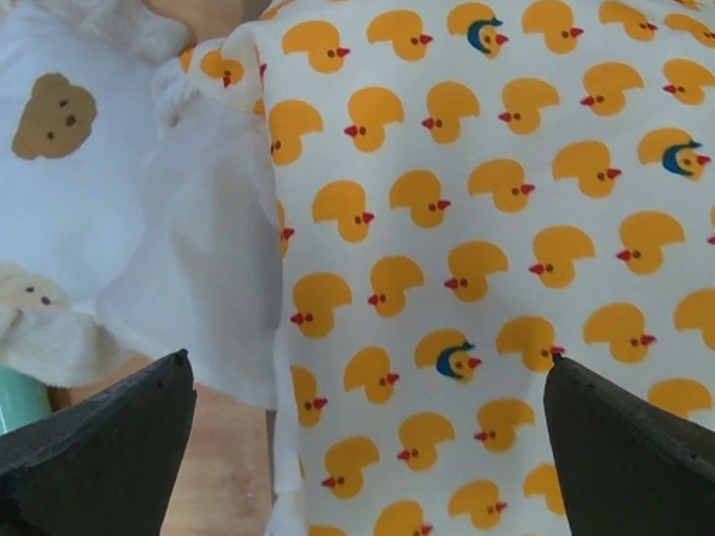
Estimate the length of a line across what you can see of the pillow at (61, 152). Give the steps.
Actual size ≈ 12.6 cm
Opposite edges: (8, 305), (101, 40)
Size in the image = √((101 − 8)² + (305 − 40)²) = 281 px
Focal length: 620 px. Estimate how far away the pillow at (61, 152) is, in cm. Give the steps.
Distance from the camera = focal length × actual size / size in the image = 620 × 12.6 / 281 = 27.8 cm
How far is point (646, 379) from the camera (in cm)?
15.5
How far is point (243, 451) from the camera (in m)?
0.33
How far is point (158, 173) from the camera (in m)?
0.20
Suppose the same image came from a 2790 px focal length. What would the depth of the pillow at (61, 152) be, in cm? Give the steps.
Distance from the camera = focal length × actual size / size in the image = 2790 × 12.6 / 281 = 125.1 cm
